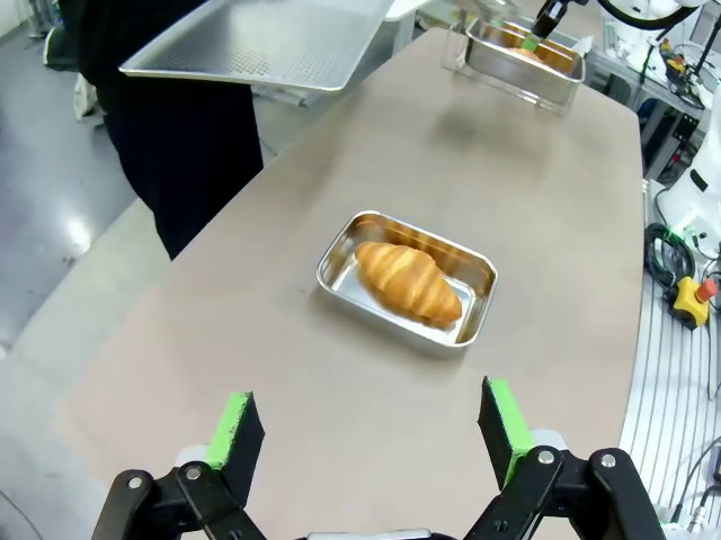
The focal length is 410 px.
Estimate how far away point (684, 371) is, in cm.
59.2
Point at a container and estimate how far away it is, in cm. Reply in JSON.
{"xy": [471, 275], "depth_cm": 47.9}
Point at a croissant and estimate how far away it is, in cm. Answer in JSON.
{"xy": [401, 275], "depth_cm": 45.8}
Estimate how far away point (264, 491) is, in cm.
35.2
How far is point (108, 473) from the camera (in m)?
0.339
